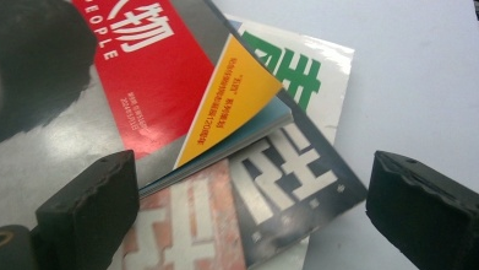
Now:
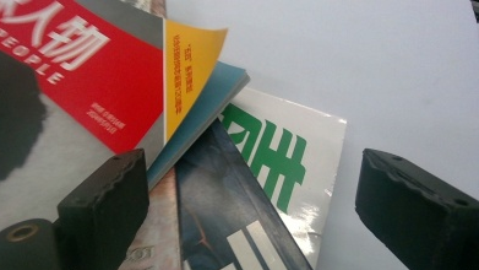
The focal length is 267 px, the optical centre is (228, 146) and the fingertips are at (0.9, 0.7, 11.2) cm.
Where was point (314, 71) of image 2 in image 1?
[324, 20]
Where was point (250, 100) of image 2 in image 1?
[270, 33]
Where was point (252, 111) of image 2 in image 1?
[273, 41]
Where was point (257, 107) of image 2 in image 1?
[277, 38]
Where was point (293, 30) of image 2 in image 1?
out of view
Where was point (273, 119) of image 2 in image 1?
[292, 47]
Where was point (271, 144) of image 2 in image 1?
[290, 64]
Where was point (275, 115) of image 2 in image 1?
[292, 44]
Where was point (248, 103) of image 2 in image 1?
[268, 36]
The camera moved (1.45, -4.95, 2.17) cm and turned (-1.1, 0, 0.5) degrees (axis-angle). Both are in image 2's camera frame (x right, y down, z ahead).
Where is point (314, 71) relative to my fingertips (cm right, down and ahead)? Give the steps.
Same point in image 1: (324, 20)
Lens distortion: small
With the camera's turn undone = (324, 20) rotated by (1.1, 0, -0.5) degrees = (324, 13)
Disparity in y = 13 - 71 = -58 px
Pixels from centre = 13 - 146 = -133 px
Depth = (focal length * move down - pixels from centre * move ahead) / disparity = (267 * (-4.95) - (-133) * 2.17) / (-58) = (-1321.65 - (-288.61)) / (-58) = -1033.04 / (-58) = 17.8 cm
Right of the camera = (x - centre x) * depth / focal length = (314 - 228) * 17.8 / 267 = 5.7 cm
Down from the camera = (y - centre y) * depth / focal length = (71 - 146) * 17.8 / 267 = -5.0 cm
From the fingertips = (right, down, depth) - fingertips = (5.7, -5.0, 17.8) - (0.9, 0.7, 11.2) = (4.8, -5.7, 6.6) cm
Would closing now pinch that exact spot? no
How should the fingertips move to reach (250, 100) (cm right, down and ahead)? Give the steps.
Same point in image 1: (270, 33)
Lens distortion: small
With the camera's turn undone = (270, 33) rotated by (1.1, 0, -0.5) degrees = (269, 27)
Disparity in y = 27 - 100 = -73 px
Pixels from centre = 27 - 146 = -119 px
Depth = (focal length * move down - pixels from centre * move ahead) / disparity = (267 * (-4.95) - (-119) * 2.17) / (-73) = (-1321.65 - (-258.23)) / (-73) = -1063.42 / (-73) = 14.6 cm
Right of the camera = (x - centre x) * depth / focal length = (250 - 228) * 14.6 / 267 = 1.2 cm
Down from the camera = (y - centre y) * depth / focal length = (100 - 146) * 14.6 / 267 = -2.5 cm
From the fingertips = (right, down, depth) - fingertips = (1.2, -2.5, 14.6) - (0.9, 0.7, 11.2) = (0.3, -3.2, 3.4) cm
Would closing now pinch that exact spot? no
